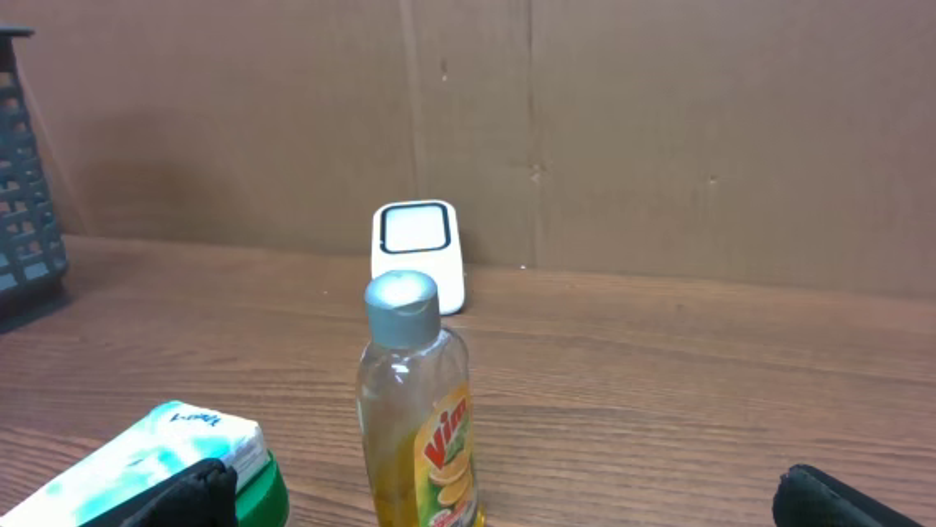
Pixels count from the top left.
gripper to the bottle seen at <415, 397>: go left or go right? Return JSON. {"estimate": "left"}
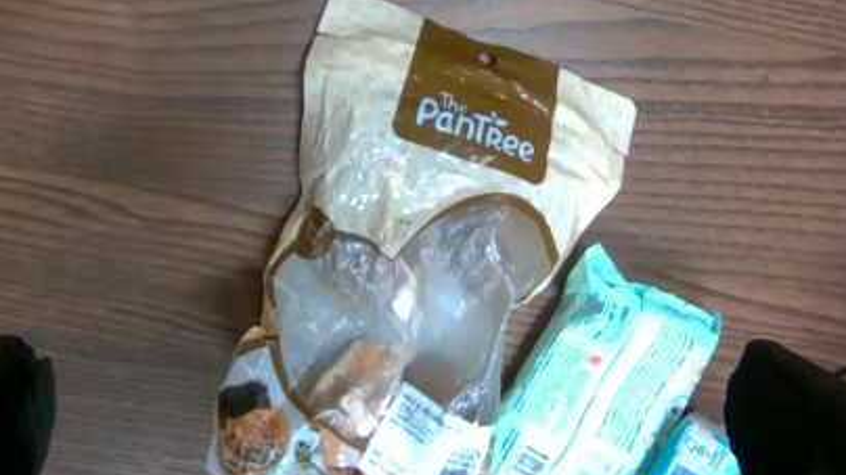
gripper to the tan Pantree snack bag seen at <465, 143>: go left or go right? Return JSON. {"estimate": "right"}
